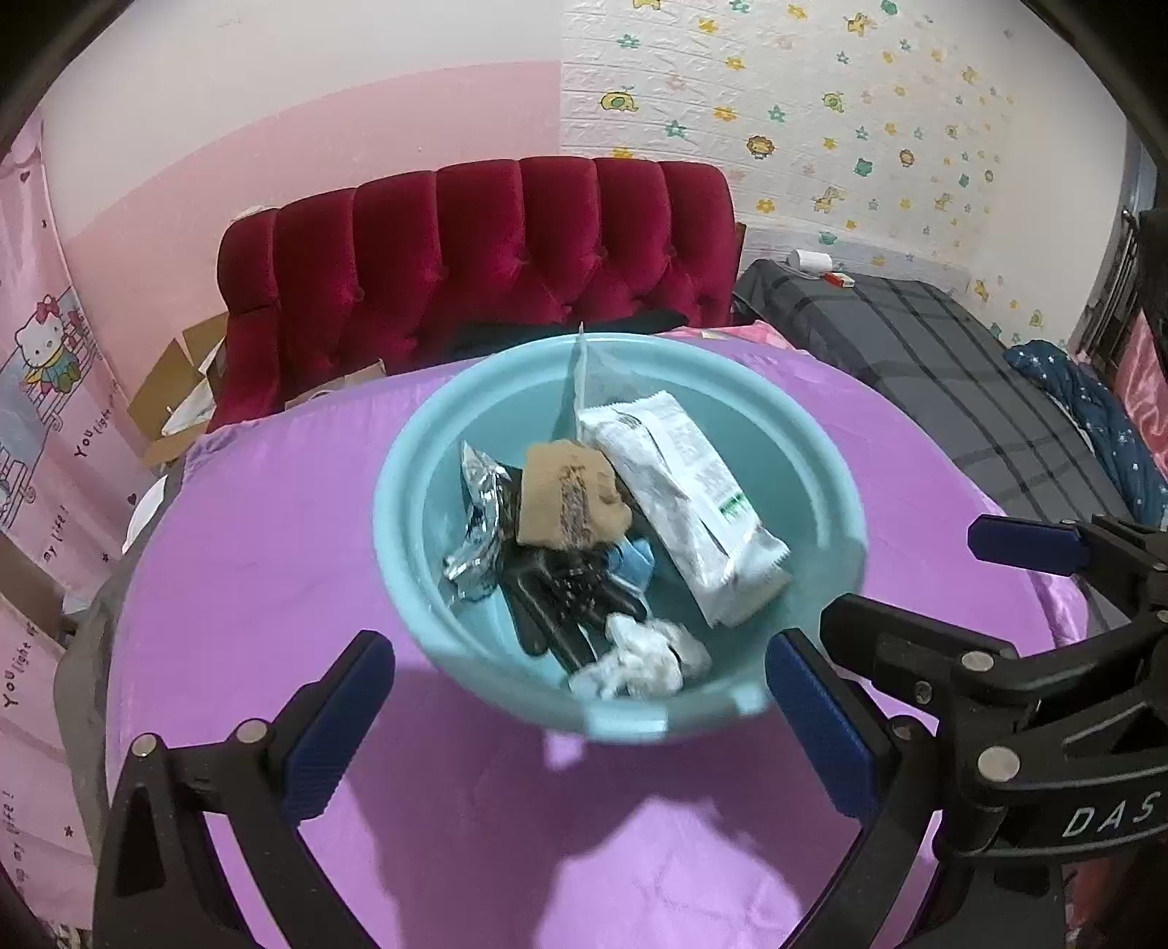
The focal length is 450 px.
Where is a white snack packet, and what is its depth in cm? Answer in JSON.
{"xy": [694, 497], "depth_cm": 24.0}
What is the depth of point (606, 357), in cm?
31.6
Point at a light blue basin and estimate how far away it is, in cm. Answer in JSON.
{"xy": [409, 512], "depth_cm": 22.7}
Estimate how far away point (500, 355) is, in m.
0.292
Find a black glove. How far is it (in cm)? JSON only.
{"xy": [563, 592], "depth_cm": 26.2}
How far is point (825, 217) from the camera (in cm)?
108.3
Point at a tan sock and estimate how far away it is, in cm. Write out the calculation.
Location: (570, 497)
Edge pixels: (572, 550), (582, 443)
Span in pixels = sqrt((582 - 572)**2 + (550 - 443)**2) = 107 px
Physical span ~ 6.2 cm
Distance from the camera = focal length * physical span / span in pixels = 450 * 6.2 / 107 = 26.1 cm
